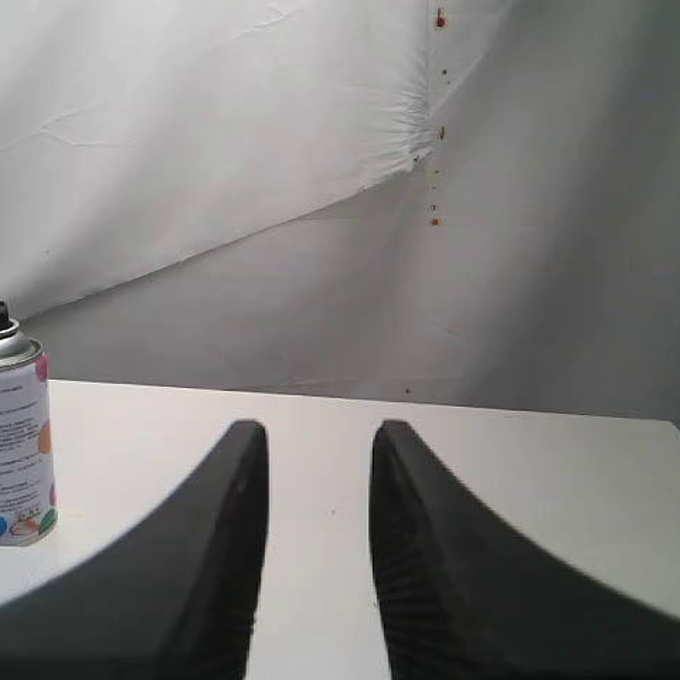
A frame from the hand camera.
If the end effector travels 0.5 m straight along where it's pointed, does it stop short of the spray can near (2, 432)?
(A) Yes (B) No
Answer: B
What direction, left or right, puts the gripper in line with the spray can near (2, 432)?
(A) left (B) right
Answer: A
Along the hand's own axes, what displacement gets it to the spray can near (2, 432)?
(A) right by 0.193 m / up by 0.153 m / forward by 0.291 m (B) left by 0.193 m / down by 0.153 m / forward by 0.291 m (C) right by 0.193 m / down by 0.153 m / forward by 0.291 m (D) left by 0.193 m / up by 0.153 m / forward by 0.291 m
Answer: B
